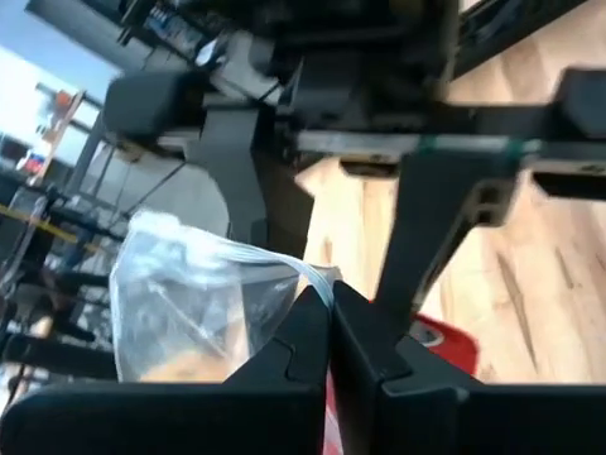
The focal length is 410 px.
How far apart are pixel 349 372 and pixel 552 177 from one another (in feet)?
0.36

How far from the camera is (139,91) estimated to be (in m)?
0.15

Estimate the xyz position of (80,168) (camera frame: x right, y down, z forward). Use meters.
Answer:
(-2.419, -0.637, 4.349)

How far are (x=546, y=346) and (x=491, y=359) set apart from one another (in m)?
0.04

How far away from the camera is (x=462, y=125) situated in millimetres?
127

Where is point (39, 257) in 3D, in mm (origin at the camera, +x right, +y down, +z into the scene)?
(-1712, 192, 2587)

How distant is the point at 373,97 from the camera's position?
131 millimetres

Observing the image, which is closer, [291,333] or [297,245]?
[291,333]

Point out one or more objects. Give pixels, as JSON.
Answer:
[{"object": "clear plastic bag", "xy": [187, 303]}]

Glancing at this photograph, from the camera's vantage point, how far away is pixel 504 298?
1.125 feet

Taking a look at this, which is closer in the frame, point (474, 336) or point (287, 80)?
point (287, 80)

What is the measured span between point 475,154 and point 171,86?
0.11 meters

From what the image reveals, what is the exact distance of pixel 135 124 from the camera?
150 mm

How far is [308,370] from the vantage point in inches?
2.42

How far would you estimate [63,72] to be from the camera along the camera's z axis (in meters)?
4.75

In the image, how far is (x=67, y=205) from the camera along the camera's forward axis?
113.43 inches

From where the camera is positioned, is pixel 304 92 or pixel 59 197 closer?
pixel 304 92

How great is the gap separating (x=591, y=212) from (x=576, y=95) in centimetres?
27.3
